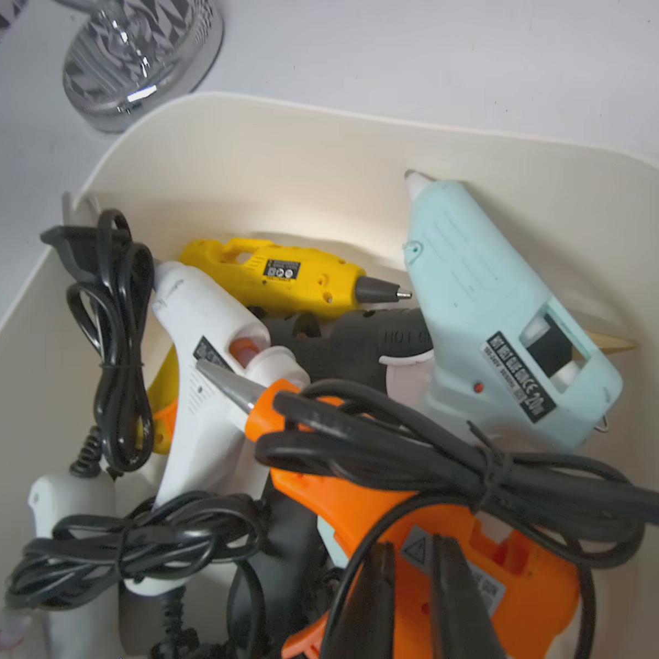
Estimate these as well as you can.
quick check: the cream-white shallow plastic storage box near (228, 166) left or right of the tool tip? Left.
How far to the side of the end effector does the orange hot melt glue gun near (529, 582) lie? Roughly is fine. It comes to 0.04 metres right.
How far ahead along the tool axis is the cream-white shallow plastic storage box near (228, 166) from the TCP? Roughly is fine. Close to 0.14 metres.
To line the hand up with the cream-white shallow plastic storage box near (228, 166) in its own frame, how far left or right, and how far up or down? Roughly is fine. Move the gripper 0.08 metres left and 0.08 metres up.
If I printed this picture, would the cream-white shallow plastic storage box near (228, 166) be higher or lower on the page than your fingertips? The cream-white shallow plastic storage box near (228, 166) is higher in the picture.
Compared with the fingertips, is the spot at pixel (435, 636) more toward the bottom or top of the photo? The spot at pixel (435, 636) is closer to the bottom edge than the fingertips.
